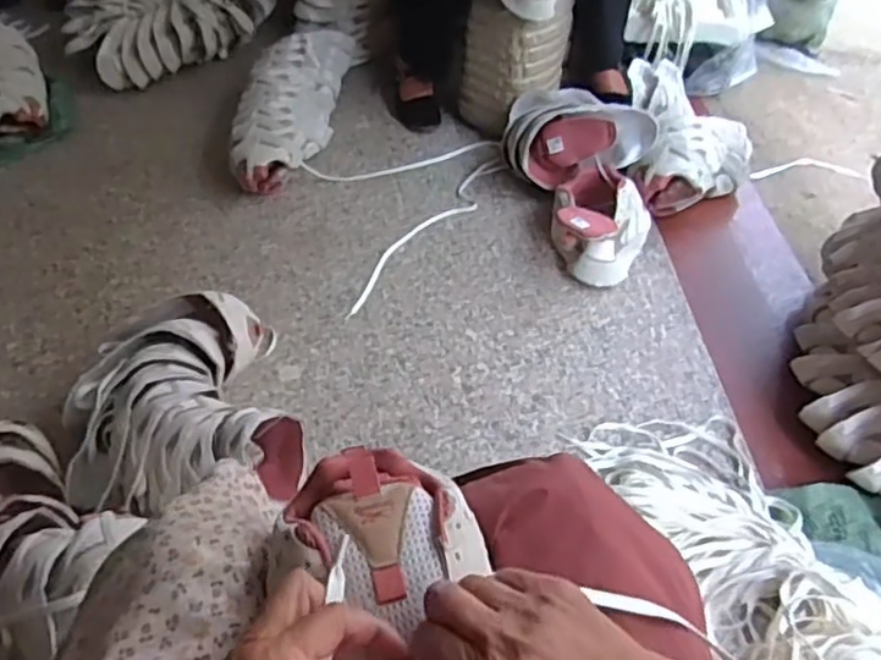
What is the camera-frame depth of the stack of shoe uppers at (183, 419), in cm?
96.2
